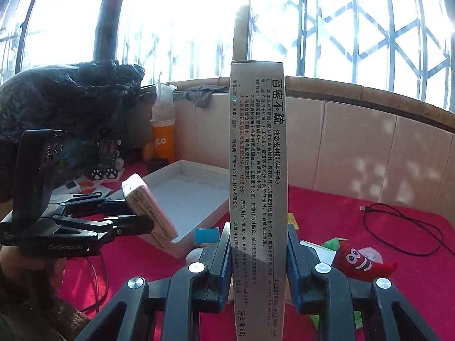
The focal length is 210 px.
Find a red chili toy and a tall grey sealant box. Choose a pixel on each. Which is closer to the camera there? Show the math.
Red chili toy: at (364, 261), depth ≈ 23.1 cm
Tall grey sealant box: at (259, 196), depth ≈ 9.2 cm
Compare the depths: 9.2 < 23.1
Closer to the camera: tall grey sealant box
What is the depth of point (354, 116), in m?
0.465
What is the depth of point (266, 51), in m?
0.639
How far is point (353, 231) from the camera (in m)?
0.396
